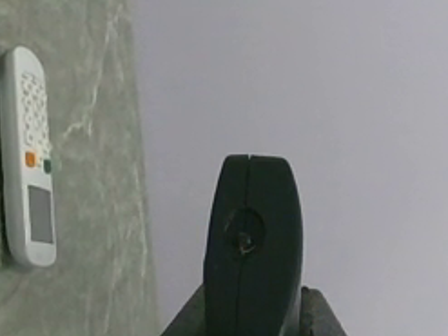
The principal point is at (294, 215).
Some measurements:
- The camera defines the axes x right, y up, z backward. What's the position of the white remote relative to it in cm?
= (-17.1, 4.4, -45.1)
